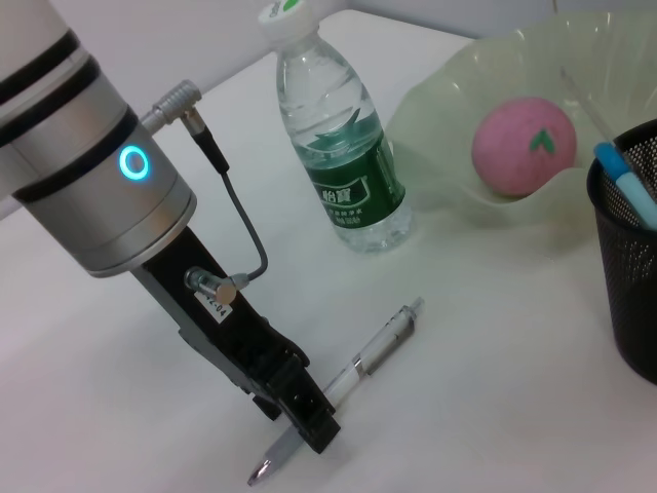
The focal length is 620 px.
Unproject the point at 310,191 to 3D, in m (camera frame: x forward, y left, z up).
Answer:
(0.545, 0.022, 0.050)

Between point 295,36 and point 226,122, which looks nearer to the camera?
point 295,36

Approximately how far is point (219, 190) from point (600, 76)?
0.35 meters

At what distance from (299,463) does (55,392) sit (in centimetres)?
22.7

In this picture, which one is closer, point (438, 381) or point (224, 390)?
point (438, 381)

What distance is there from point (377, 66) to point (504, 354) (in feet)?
1.39

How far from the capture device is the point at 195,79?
2.620 feet

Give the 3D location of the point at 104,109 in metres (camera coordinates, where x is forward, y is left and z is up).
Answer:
(0.240, 0.088, 0.053)

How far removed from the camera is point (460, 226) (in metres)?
0.44

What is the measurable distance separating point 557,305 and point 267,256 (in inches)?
9.11

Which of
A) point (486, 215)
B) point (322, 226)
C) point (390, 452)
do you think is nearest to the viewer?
point (390, 452)

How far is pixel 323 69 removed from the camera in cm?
37.4

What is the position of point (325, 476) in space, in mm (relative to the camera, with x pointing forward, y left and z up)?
(334, 5, -122)

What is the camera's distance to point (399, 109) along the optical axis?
0.47 m

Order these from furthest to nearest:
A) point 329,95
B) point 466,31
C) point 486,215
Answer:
point 466,31, point 486,215, point 329,95

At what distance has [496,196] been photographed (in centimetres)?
43.3

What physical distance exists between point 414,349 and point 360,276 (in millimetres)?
82

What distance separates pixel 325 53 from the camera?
37.5 cm

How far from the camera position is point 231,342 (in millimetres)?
289

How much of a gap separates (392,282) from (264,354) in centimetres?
14.9

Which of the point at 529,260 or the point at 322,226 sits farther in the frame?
the point at 322,226

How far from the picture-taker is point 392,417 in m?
0.34

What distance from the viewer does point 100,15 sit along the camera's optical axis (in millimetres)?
716
